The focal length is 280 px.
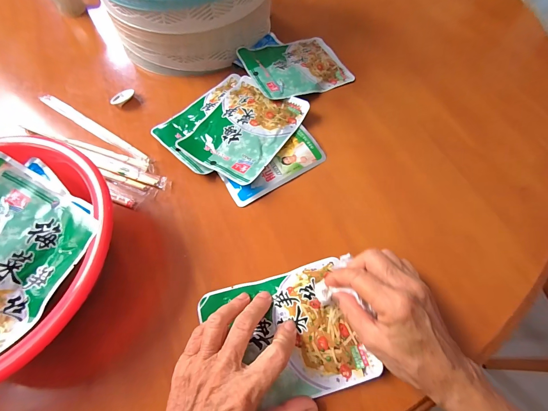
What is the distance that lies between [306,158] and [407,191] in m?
0.13

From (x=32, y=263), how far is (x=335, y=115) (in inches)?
14.54

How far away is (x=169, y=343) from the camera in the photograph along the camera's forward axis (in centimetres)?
27.0

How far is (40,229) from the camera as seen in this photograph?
0.25 metres

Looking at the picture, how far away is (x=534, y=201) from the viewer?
1.068 feet

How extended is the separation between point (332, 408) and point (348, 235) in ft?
0.53

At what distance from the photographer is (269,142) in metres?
0.35

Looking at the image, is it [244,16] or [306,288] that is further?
[244,16]

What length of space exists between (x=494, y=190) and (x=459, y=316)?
0.16 meters

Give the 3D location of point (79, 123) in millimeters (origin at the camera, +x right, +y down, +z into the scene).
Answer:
(-262, -111, 380)

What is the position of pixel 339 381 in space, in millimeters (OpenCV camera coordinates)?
(58, 155, 249)

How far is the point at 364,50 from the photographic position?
0.46 m

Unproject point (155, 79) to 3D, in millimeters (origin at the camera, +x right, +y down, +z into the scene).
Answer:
(-182, -195, 435)

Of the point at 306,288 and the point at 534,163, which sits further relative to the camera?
the point at 534,163

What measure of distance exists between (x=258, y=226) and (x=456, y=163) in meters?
0.26

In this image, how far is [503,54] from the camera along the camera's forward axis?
43.0cm

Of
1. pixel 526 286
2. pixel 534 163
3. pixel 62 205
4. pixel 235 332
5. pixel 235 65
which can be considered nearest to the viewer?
pixel 235 332

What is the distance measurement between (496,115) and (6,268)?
57.2 centimetres

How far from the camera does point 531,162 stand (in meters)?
0.35

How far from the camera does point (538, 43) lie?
444 millimetres

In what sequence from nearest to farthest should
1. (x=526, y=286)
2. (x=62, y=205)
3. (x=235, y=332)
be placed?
(x=235, y=332) < (x=62, y=205) < (x=526, y=286)

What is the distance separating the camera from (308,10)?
1.690 feet

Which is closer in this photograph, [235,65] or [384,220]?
[384,220]
